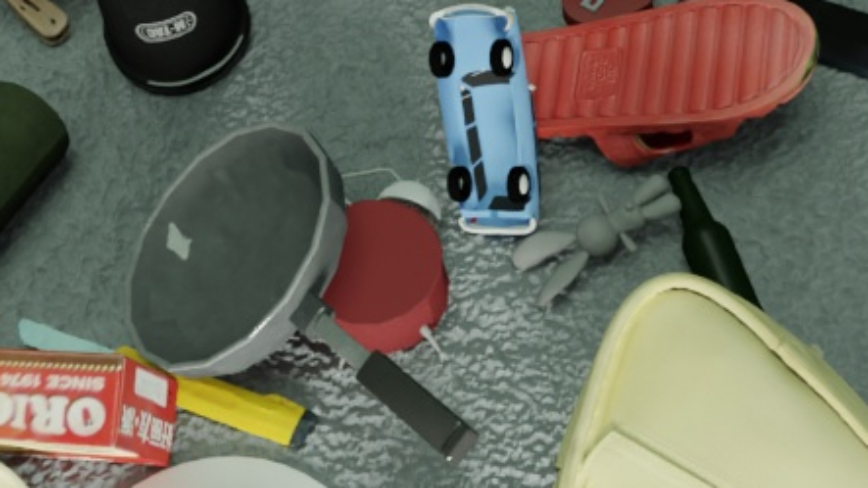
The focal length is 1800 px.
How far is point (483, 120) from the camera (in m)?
1.13
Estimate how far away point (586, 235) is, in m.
1.14
